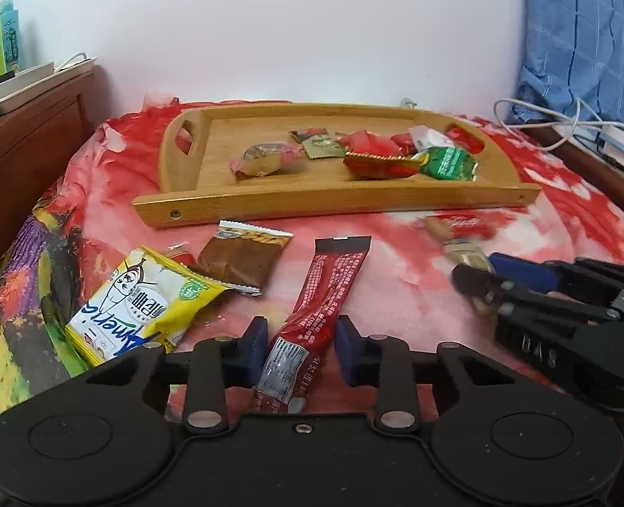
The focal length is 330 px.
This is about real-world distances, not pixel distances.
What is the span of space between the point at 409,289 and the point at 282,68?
0.531 meters

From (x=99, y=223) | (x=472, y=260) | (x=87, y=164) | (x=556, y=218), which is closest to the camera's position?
(x=472, y=260)

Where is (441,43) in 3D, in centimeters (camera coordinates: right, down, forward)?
(27.9, -44.4, 55.8)

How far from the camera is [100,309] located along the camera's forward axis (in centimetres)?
15.6

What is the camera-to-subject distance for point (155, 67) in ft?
1.637

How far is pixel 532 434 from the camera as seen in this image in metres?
0.048

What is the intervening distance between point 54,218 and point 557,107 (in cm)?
92.4

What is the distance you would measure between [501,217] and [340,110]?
270mm

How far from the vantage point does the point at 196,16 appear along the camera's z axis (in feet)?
1.494

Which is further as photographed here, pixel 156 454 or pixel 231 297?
pixel 231 297

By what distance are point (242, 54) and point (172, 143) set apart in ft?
1.226

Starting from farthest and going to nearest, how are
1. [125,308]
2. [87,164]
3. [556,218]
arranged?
[87,164] → [556,218] → [125,308]

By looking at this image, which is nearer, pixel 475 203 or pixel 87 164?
pixel 475 203

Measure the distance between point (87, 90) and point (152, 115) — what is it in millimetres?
132

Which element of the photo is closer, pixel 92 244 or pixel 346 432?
pixel 346 432

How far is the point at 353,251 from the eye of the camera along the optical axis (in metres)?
0.172

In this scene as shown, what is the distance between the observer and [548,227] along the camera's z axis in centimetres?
26.6

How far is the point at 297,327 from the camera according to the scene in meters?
0.143

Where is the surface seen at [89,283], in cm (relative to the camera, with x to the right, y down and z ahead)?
(-14.6, 2.1, 18.1)

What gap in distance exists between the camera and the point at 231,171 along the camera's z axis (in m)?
0.284

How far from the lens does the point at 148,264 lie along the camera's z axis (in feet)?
0.570

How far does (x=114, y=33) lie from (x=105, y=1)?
7.5 cm

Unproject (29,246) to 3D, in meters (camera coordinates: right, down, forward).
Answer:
(-0.265, -0.004, 0.225)
